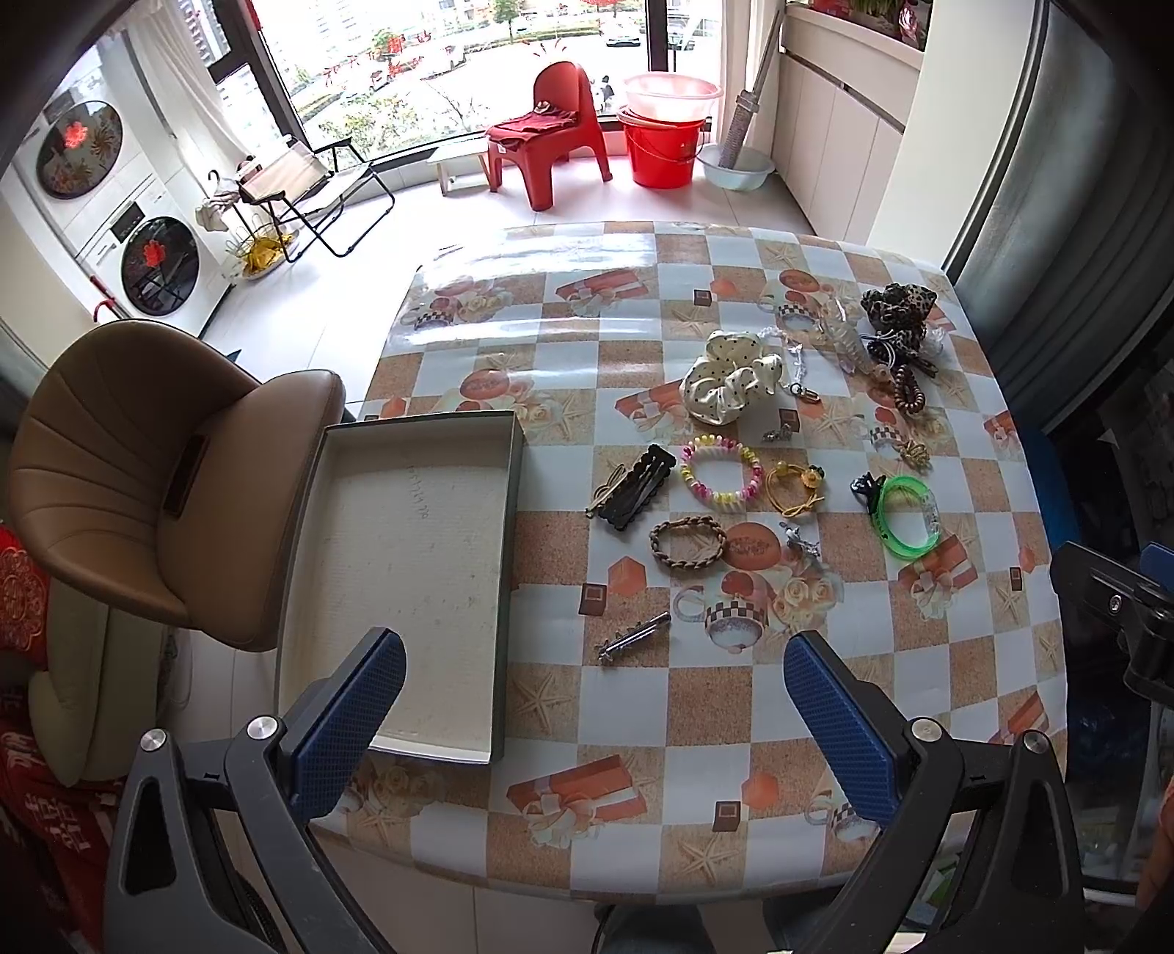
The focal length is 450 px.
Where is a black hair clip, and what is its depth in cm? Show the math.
Pixel: (637, 486)
Opposite edges: (608, 523), (667, 451)
Size in pixels = sqrt((667 - 608)^2 + (523 - 451)^2) = 93 px
Physical size ≈ 8.0 cm
Distance = focal length * physical size / size in pixels = 450 * 8.0 / 93 = 38.7 cm
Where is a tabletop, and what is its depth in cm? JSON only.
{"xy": [661, 705], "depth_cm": 31.2}
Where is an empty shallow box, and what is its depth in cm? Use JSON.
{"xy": [502, 529], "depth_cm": 34.2}
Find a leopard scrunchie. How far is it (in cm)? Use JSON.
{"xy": [899, 309], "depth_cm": 39.5}
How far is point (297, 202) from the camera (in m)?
1.388
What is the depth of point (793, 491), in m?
0.370
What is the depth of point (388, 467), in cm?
40.9
